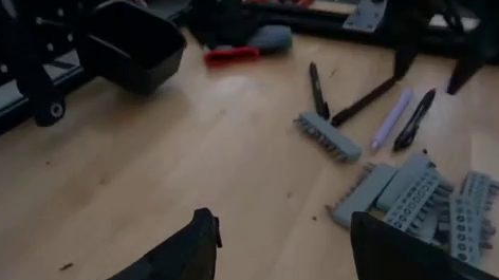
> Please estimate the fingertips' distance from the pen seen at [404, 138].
Approximately 28.2 cm
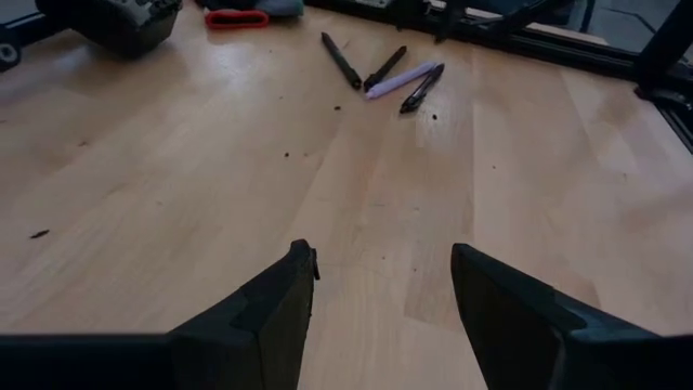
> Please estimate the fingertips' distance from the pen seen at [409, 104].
Approximately 28.5 cm
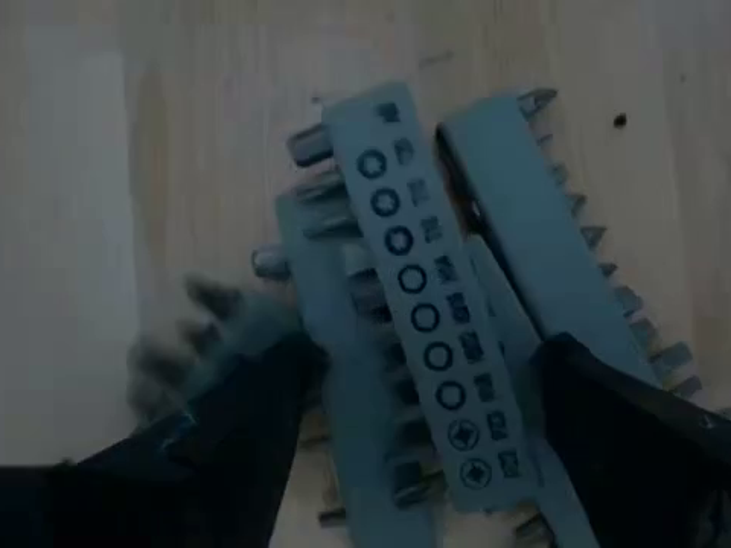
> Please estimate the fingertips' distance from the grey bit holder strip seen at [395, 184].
Approximately 3.9 cm
